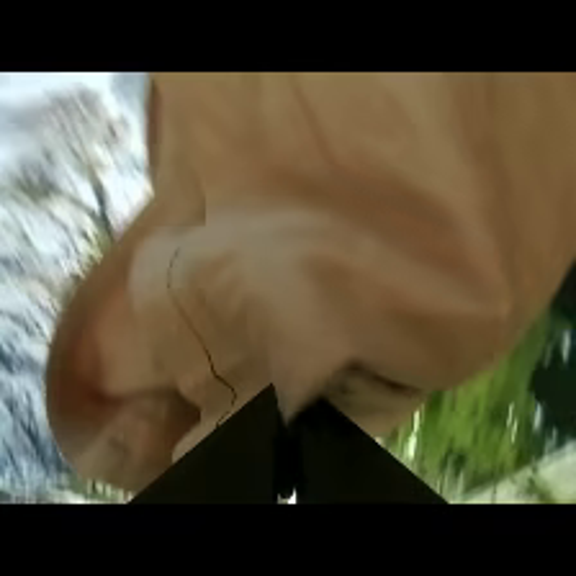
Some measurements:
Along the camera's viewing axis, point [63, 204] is 36.5 centimeters out.
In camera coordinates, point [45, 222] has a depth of 36.7 centimeters.
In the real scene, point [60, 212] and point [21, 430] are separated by 13.1 centimeters, point to point.
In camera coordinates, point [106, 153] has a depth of 36.1 centimeters.
